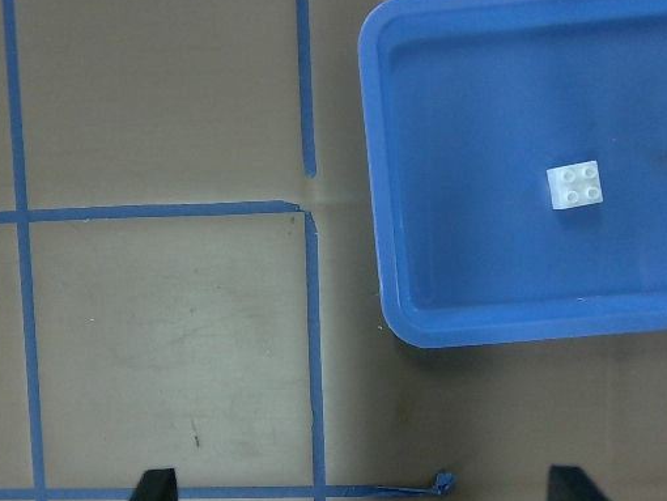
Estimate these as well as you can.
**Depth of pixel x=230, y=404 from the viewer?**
The distance between the camera and pixel x=230, y=404 comes out to 19.9 in.

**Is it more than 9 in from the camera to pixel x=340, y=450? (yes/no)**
yes

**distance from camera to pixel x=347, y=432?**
The camera is separated from pixel x=347, y=432 by 19.9 in.

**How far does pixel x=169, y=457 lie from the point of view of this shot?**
Along the camera's viewing axis, pixel x=169, y=457 is 20.1 in out.

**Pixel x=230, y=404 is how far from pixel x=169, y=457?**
The segment joining pixel x=169, y=457 and pixel x=230, y=404 has a length of 2.8 in.

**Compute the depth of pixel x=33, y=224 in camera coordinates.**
Pixel x=33, y=224 has a depth from the camera of 19.8 in.

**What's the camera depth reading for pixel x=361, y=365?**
The camera sees pixel x=361, y=365 at a depth of 19.7 in.

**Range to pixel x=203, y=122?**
Relative to the camera, pixel x=203, y=122 sits at a depth of 19.5 in.

